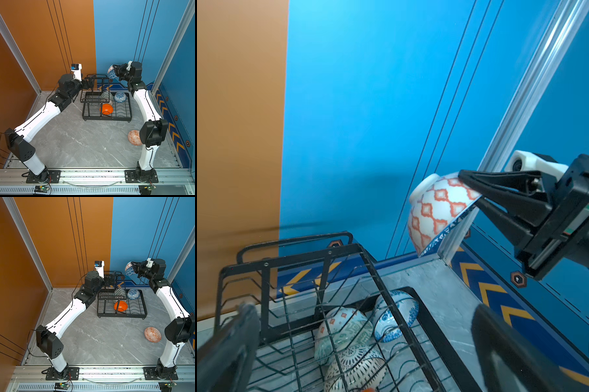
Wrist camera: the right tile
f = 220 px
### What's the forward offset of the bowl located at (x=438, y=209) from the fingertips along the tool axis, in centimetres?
About 12.8 centimetres.

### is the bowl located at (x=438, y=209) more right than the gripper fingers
Yes.

